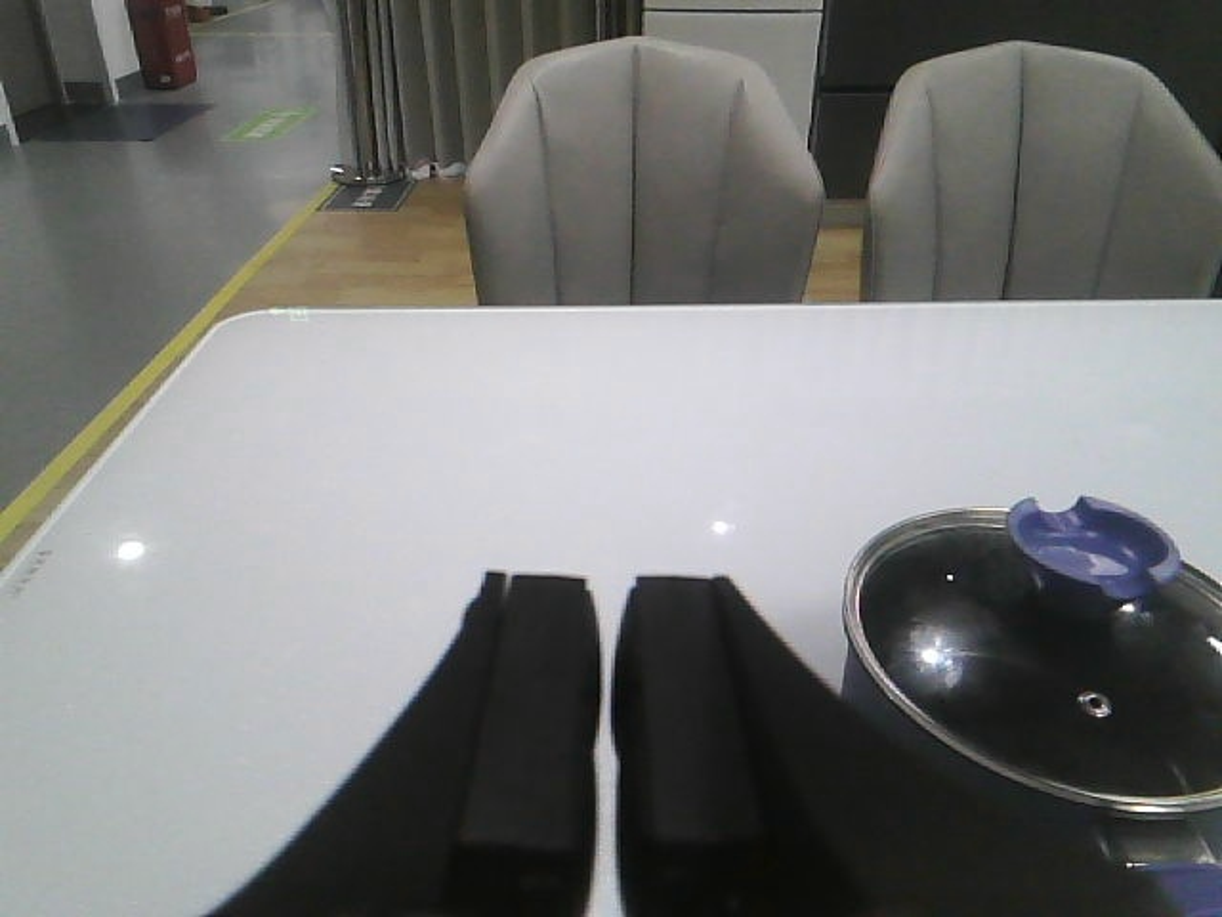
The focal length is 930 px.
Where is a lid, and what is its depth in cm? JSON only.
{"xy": [1051, 640], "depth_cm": 36.2}
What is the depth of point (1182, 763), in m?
0.326
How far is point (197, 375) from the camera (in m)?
0.776
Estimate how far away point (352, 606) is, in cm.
53.5
